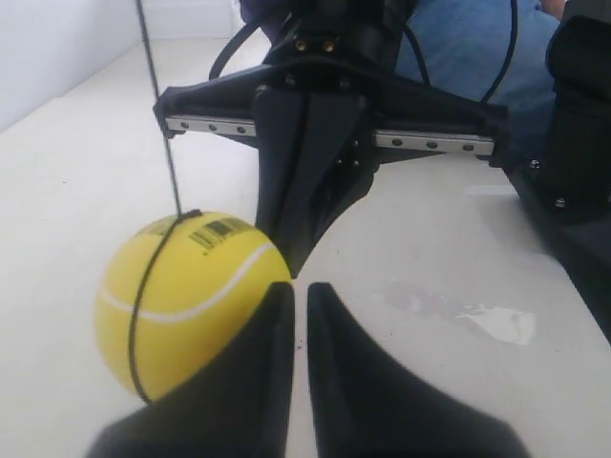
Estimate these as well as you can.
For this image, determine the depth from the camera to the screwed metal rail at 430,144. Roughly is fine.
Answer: 7 inches
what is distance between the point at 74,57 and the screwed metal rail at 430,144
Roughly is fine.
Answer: 34 inches
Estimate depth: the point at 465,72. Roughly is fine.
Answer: 20 inches
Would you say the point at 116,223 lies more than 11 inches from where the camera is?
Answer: yes
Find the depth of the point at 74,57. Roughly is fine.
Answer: 34 inches
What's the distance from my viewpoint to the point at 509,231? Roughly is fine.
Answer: 17 inches
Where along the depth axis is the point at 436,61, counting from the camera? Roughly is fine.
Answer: 20 inches
